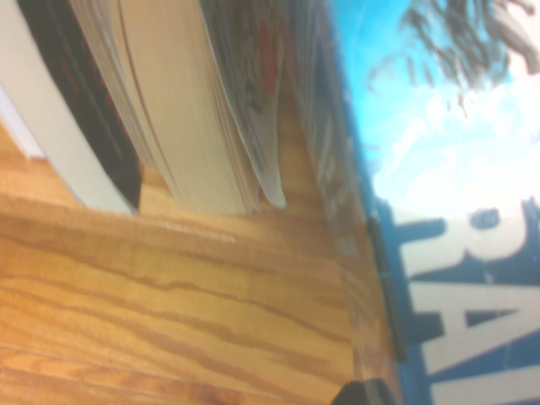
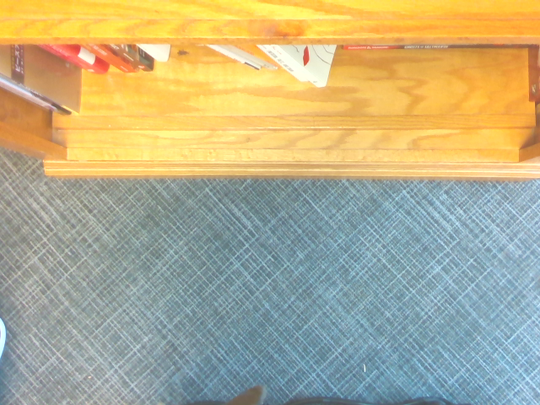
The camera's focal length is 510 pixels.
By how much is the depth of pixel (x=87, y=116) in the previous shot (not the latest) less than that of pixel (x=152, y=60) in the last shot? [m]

0.599 m

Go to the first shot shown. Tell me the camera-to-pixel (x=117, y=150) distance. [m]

About 0.190 m

